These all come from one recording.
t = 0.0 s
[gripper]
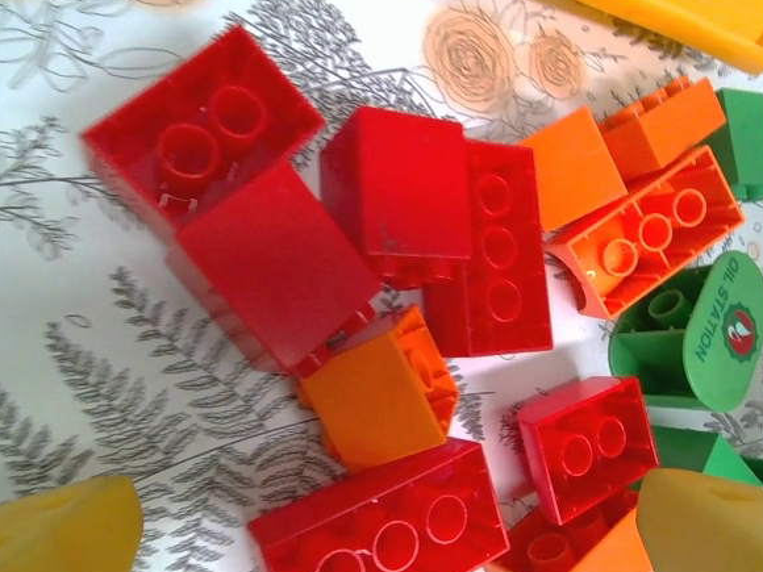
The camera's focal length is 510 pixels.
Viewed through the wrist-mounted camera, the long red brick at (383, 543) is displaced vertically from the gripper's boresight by 39mm down.
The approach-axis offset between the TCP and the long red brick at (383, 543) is 22mm.
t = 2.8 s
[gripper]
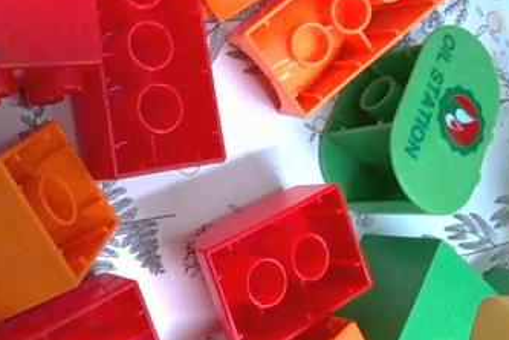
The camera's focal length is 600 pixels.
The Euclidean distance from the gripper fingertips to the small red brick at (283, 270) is 72mm.
